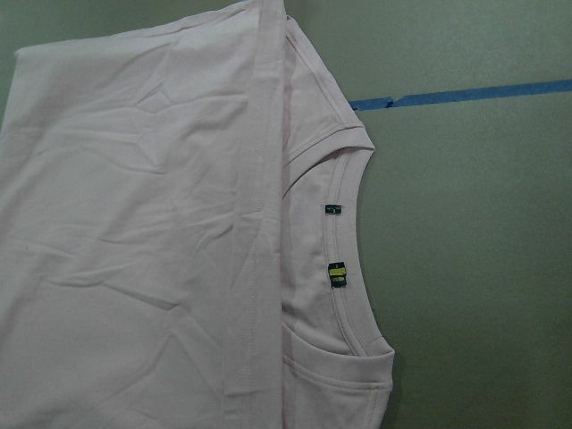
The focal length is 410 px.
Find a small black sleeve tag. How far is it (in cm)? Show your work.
Pixel: (336, 270)
Endpoints: (336, 263), (339, 286)
Size in pixels = √((339 − 336)² + (286 − 263)²) = 23 px
True size ≈ 1.7 cm
Depth = focal length × true size / size in pixels = 410 × 1.7 / 23 = 30.3 cm
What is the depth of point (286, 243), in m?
0.316
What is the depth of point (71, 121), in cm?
40.6
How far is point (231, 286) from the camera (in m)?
0.314
